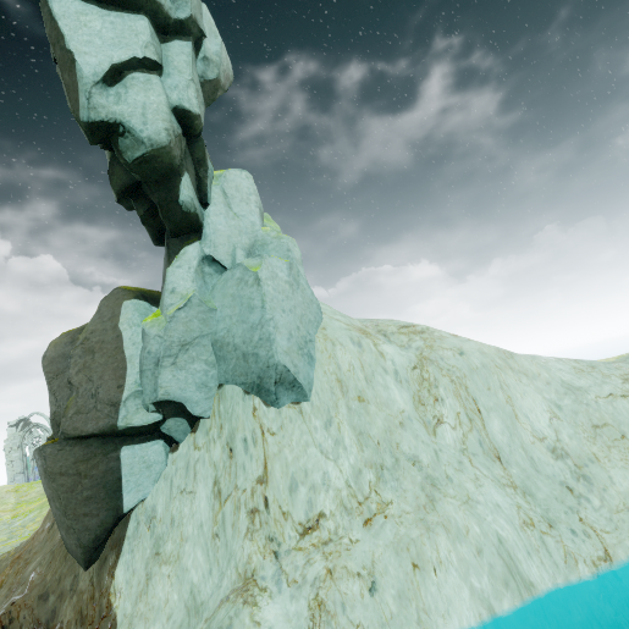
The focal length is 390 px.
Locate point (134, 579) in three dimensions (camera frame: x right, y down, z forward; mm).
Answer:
(-6787, 10129, 14953)

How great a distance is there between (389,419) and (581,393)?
29.2 ft

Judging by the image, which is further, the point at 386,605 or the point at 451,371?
the point at 451,371

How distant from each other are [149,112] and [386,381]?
1362cm

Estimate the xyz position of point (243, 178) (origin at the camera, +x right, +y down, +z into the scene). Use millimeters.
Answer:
(-3428, -6641, 19896)

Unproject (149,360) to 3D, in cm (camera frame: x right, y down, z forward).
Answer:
(-661, 193, 1622)

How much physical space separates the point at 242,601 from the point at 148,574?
4.80m

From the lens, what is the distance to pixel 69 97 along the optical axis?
14351 millimetres

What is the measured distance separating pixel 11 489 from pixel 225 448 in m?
35.0

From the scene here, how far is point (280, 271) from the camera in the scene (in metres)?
17.1

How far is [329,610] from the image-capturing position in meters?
11.4

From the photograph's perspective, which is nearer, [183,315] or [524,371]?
[183,315]

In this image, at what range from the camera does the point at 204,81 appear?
17.6 metres

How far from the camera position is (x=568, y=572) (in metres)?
11.6

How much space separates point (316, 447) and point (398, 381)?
14.7ft

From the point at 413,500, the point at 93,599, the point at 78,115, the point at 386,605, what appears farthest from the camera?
the point at 93,599

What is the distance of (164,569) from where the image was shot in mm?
14612

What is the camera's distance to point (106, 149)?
16573 millimetres

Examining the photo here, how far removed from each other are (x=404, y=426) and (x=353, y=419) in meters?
2.08

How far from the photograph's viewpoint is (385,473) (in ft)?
46.6

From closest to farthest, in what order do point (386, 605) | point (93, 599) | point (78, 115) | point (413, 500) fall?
point (386, 605) → point (413, 500) → point (78, 115) → point (93, 599)

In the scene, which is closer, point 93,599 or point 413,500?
point 413,500

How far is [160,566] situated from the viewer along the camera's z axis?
14713 mm
